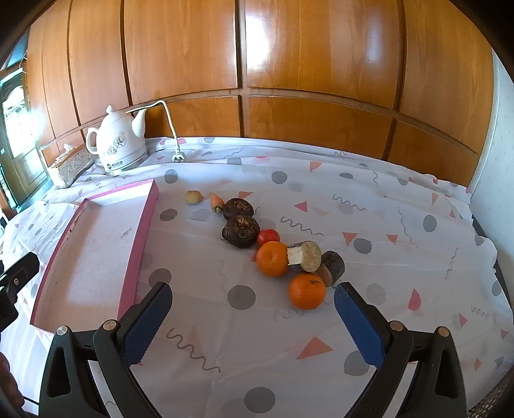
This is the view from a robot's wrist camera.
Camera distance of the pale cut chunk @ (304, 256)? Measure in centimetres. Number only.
19.5
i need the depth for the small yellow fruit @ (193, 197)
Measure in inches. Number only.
12.8
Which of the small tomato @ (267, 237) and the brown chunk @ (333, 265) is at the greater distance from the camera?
small tomato
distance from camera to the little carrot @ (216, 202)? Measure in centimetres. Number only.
31.1
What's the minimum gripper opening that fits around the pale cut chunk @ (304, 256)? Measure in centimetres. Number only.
3.7
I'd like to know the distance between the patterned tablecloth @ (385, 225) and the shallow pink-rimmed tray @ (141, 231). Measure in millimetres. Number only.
397
